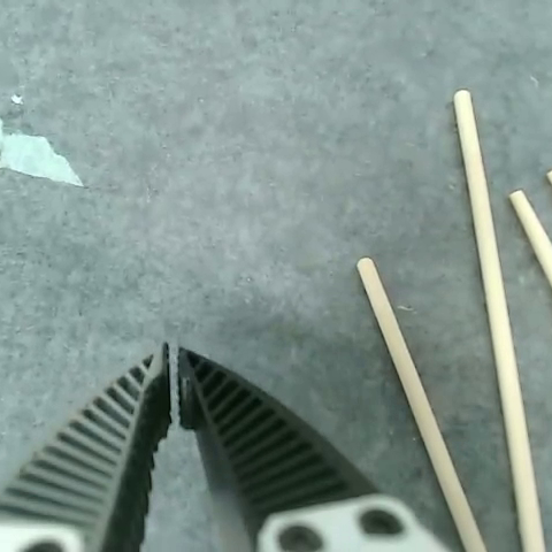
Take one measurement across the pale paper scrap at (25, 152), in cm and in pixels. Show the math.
Real size ~ 1.2 cm
Endpoints: (17, 172), (33, 136)
Size in pixels = sqrt((33 - 17)**2 + (172 - 136)**2) = 39 px
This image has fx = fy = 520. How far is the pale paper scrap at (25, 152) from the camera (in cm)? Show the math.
Distance from the camera = focal length * real size / size in pixels = 520 * 1.2 / 39 = 16.0 cm
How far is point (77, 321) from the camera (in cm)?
15.5
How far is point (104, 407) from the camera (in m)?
0.107
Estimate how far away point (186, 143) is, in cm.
16.7
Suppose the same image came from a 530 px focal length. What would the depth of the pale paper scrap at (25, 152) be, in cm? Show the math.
Distance from the camera = focal length * real size / size in pixels = 530 * 1.2 / 39 = 16.3 cm
